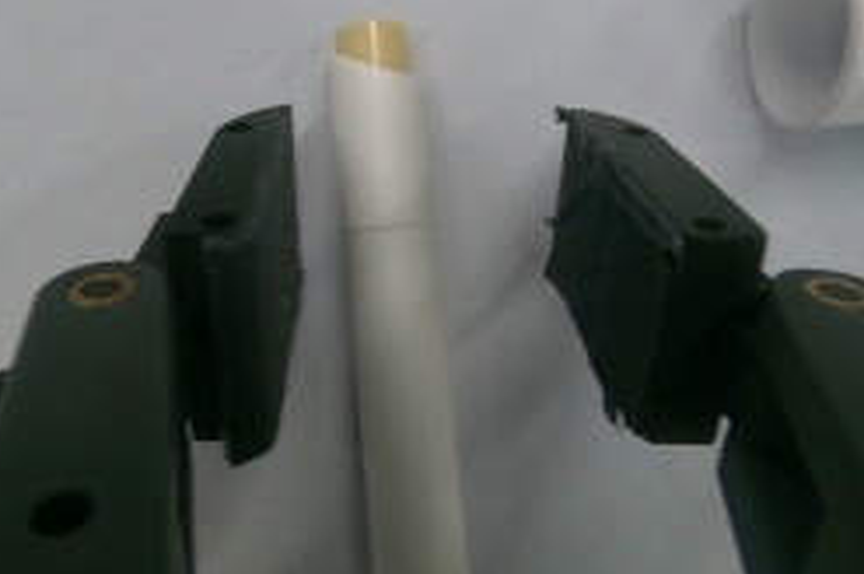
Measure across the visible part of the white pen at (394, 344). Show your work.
Real size ≈ 1.2 cm
Edge pixels: (356, 348), (447, 340)
Apparent size = √((447 - 356)² + (348 - 340)²) = 91 px
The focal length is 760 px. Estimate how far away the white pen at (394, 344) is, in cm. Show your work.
Depth = focal length × real size / apparent size = 760 × 1.2 / 91 = 10.0 cm
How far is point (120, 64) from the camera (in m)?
0.11
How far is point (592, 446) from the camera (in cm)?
10.8
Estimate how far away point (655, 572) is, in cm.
10.8
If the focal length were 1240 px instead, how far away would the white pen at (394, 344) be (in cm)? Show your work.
Depth = focal length × real size / apparent size = 1240 × 1.2 / 91 = 16.4 cm
